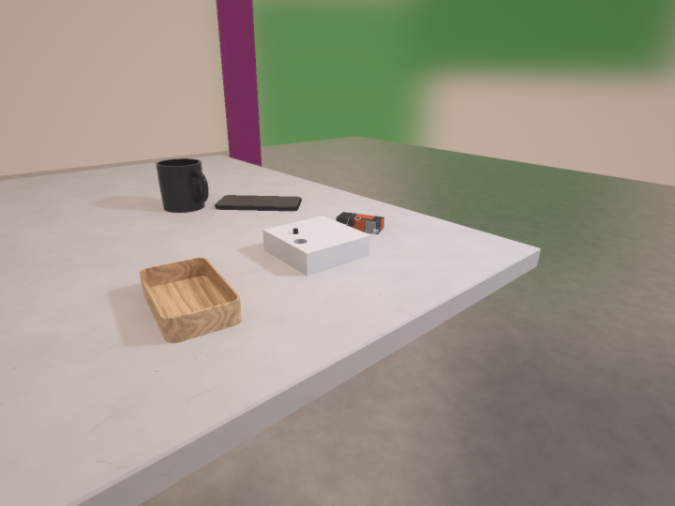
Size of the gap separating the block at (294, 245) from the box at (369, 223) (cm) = 3
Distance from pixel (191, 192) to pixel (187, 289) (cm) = 30
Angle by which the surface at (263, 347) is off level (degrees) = 0
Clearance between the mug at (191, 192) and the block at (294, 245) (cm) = 19
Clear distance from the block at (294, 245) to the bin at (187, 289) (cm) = 9
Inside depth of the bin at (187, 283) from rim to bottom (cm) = 2
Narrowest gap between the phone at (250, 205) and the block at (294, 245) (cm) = 12
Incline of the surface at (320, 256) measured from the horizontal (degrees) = 90
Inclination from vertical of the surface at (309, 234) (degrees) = 90
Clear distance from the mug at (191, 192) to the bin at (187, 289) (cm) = 25
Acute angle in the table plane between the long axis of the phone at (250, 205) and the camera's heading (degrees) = 88
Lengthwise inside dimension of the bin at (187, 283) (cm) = 12
